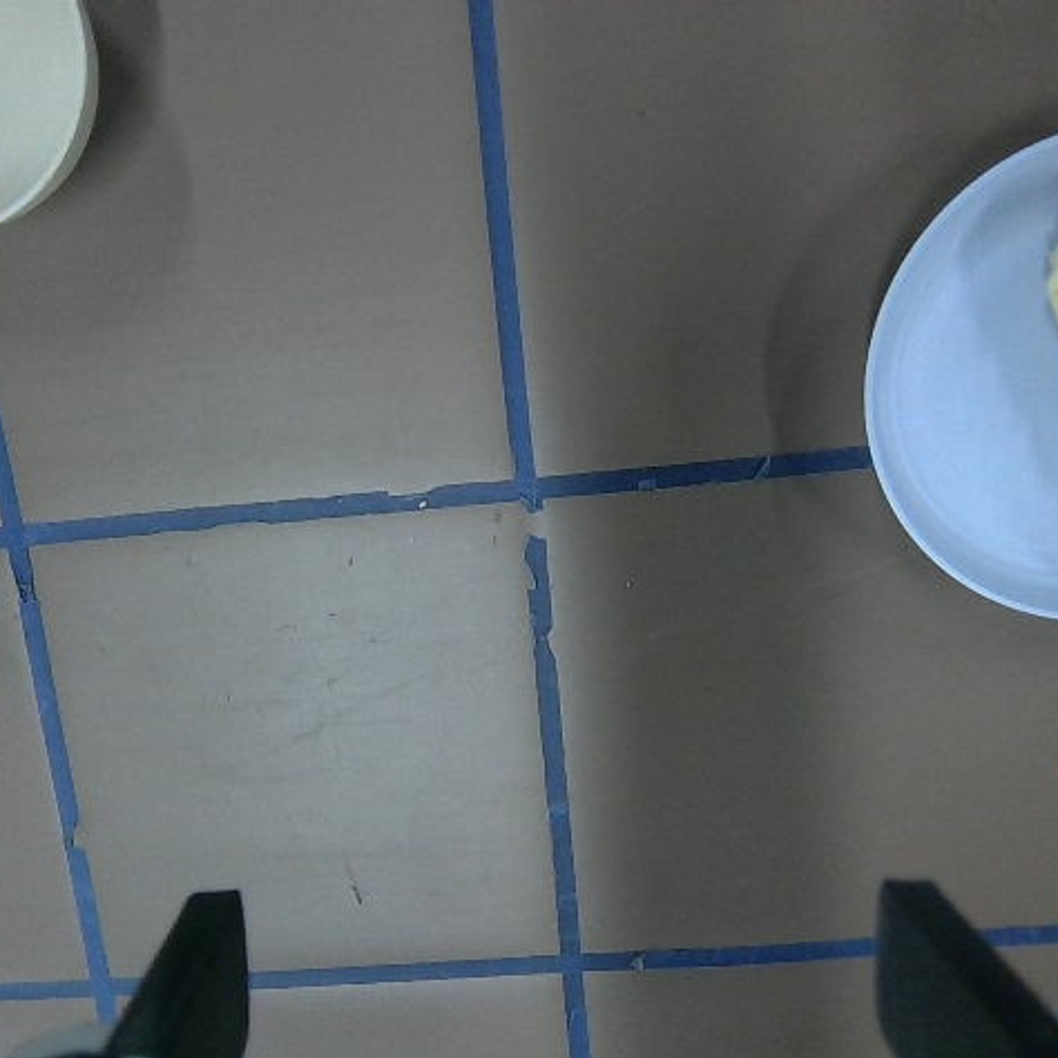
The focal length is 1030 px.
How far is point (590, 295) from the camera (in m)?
0.443
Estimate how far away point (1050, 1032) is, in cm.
11.0
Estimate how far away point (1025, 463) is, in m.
0.448
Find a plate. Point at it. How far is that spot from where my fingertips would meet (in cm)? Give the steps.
Where the fingertips would meet: at (552, 911), depth ~ 16.0 cm
Plate: at (978, 425), depth ~ 44.5 cm
Ahead = object depth - fingertip depth = 44.5 - 16.0 = 28.5 cm
Right of the fingertips ~ 20.5 cm
Down from the fingertips ~ -10.7 cm
Total distance = sqrt(ahead**2 + right**2 + down**2) = sqrt(28.5**2 + 20.5**2 + (-10.7)**2) = 36.7 cm
